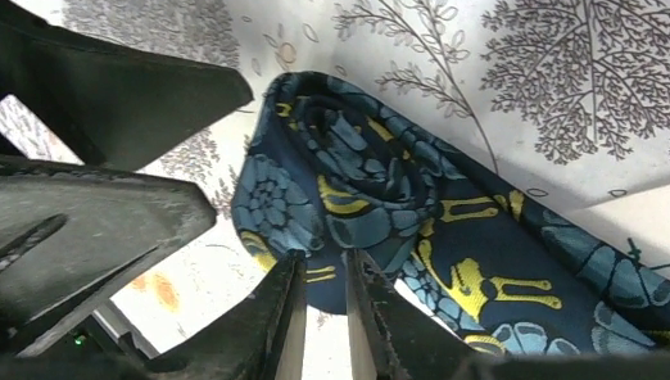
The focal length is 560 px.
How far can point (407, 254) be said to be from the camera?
0.542 ft

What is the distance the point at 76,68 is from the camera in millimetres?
193

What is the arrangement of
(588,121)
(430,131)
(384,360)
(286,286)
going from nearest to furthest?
(384,360) → (286,286) → (588,121) → (430,131)

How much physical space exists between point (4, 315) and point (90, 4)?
0.641ft

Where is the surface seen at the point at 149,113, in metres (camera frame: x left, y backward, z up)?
(0.069, -0.204, 0.028)

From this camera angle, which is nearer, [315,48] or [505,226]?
[505,226]

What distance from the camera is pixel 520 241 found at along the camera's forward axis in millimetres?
154

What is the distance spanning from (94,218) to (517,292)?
0.372ft

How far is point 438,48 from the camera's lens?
0.538ft

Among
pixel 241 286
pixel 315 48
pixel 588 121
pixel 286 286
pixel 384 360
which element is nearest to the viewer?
pixel 384 360

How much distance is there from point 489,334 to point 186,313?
214mm

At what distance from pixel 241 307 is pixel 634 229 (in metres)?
0.10

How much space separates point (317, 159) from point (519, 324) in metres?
0.07

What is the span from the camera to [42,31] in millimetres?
194

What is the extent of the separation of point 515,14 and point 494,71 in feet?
0.05

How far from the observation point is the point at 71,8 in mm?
304

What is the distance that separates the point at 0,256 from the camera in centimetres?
13.6

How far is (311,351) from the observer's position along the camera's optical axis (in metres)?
0.25

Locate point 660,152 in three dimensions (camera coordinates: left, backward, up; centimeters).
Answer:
(-7.8, -13.4, 0.9)

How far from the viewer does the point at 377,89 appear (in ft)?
0.60

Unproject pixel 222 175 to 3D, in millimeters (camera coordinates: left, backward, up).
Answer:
(52, -258, 7)

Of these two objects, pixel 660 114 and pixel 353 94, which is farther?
pixel 353 94

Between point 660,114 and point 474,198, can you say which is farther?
point 474,198
